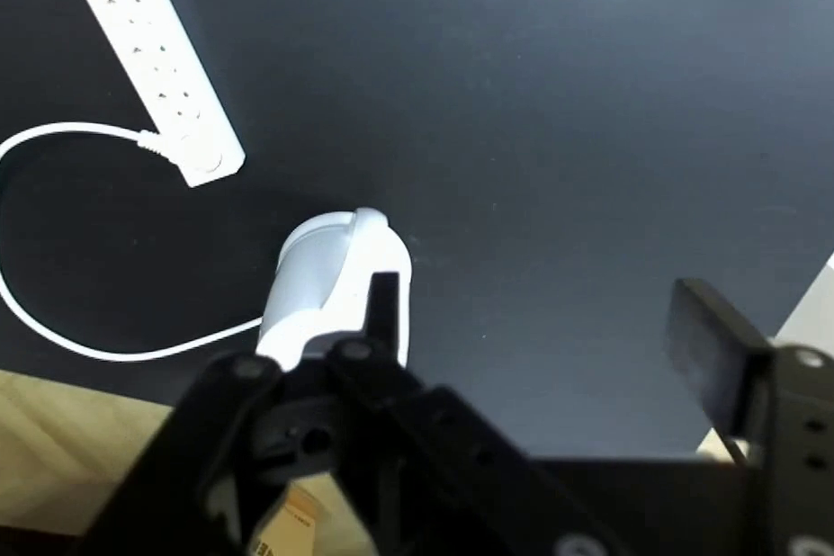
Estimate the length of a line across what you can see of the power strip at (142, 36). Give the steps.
True size ≈ 6.3 cm
Edges: (115, 51), (178, 17)
Size in the image = √((178 - 115)² + (51 - 17)²) = 72 px
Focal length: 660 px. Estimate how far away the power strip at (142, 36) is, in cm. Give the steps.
Distance from the camera = focal length · true size / size in the image = 660 · 6.3 / 72 = 57.8 cm
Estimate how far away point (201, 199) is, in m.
0.645
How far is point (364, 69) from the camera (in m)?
0.592
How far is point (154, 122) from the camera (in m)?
0.604
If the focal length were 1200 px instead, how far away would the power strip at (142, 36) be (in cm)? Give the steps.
Distance from the camera = focal length · true size / size in the image = 1200 · 6.3 / 72 = 105.0 cm
